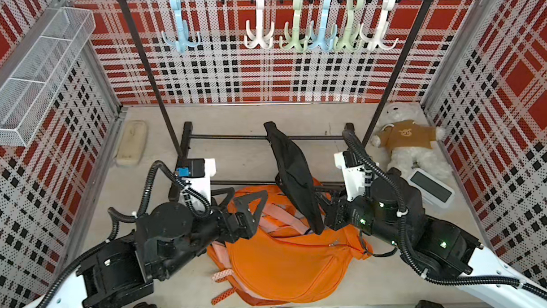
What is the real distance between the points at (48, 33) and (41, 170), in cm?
35.0
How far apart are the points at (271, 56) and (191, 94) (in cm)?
34.7
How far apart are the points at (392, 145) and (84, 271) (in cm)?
90.8
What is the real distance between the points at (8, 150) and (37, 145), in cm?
9.7
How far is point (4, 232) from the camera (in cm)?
73.1
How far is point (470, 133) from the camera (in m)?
1.038
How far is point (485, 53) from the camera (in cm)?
96.6
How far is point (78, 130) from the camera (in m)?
1.044
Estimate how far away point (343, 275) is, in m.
0.773
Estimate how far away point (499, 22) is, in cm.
91.3
